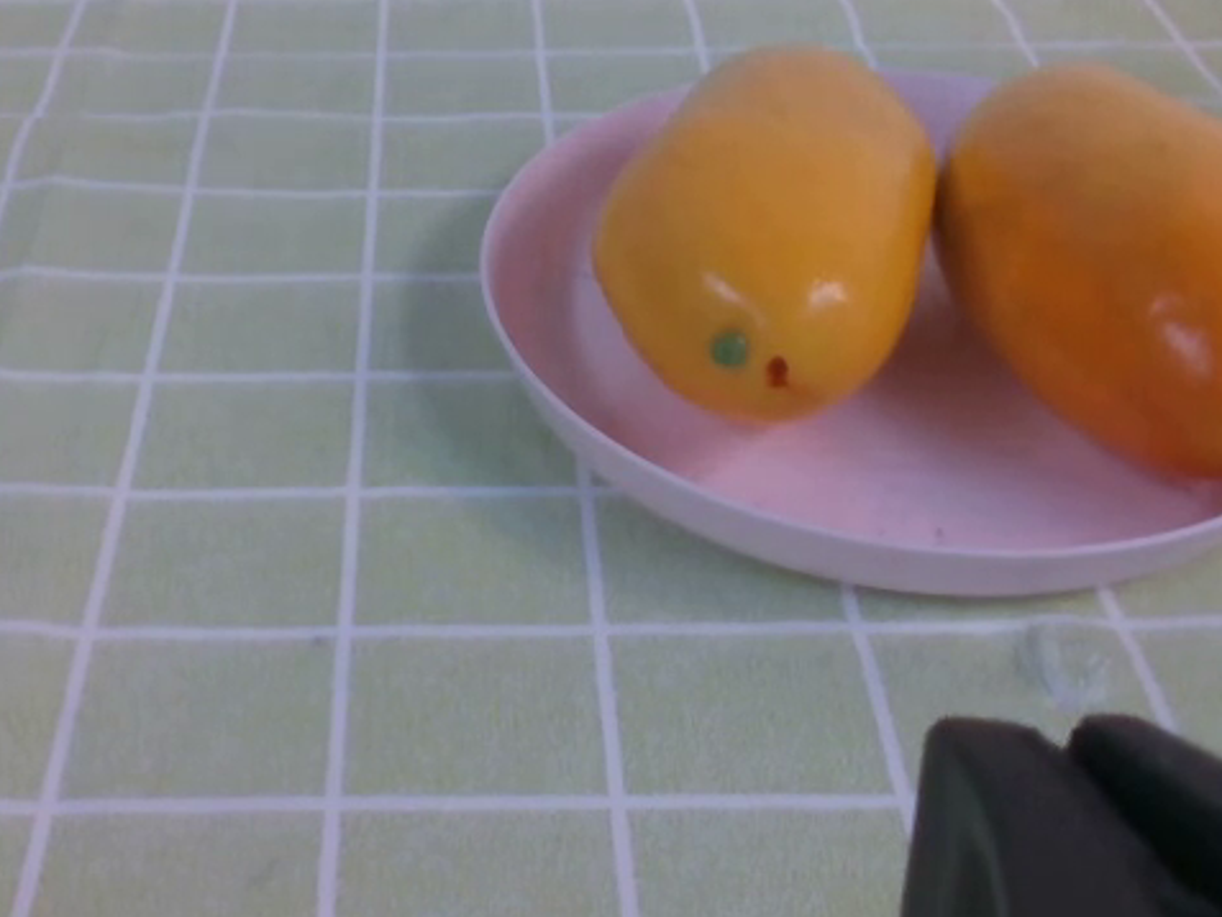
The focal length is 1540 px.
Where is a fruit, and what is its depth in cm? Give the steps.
Location: (762, 229)
Endpoints: (660, 133), (897, 336)
Apparent span = √((897 − 660)² + (336 − 133)²) = 312 px
Actual span ≈ 6.4 cm
Depth = focal length × actual span / apparent span = 1540 × 6.4 / 312 = 31.6 cm
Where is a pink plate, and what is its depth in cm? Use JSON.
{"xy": [938, 485], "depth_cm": 31.9}
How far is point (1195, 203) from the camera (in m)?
0.292
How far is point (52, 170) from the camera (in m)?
0.424
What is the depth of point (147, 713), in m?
0.280
